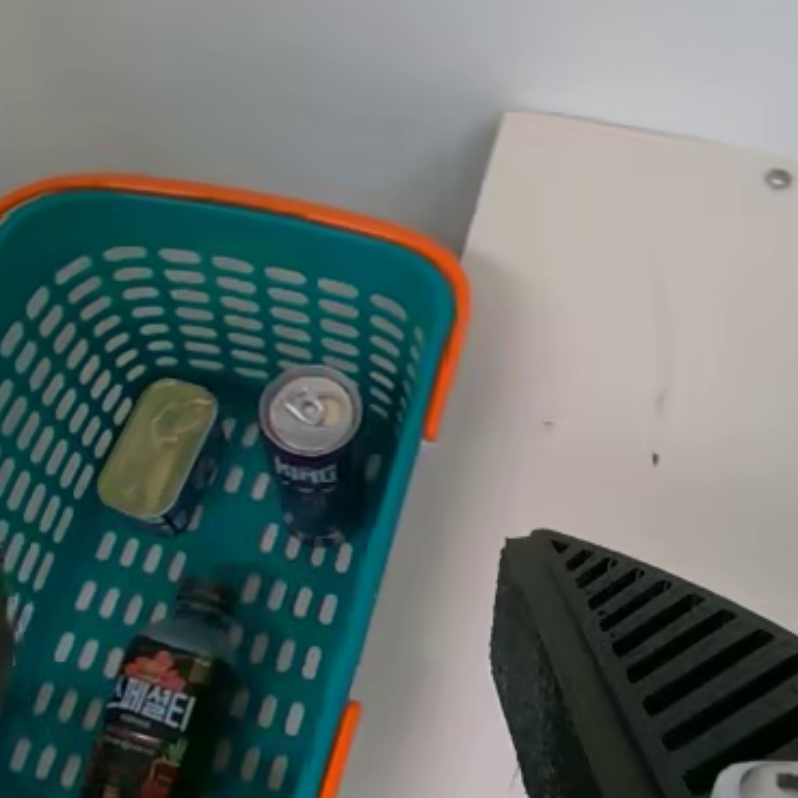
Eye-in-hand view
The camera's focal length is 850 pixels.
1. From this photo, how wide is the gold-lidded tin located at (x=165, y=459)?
about 70 millimeters
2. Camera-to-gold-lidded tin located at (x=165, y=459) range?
about 565 millimeters
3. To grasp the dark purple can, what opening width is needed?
about 46 millimeters
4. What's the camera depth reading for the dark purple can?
about 455 millimeters
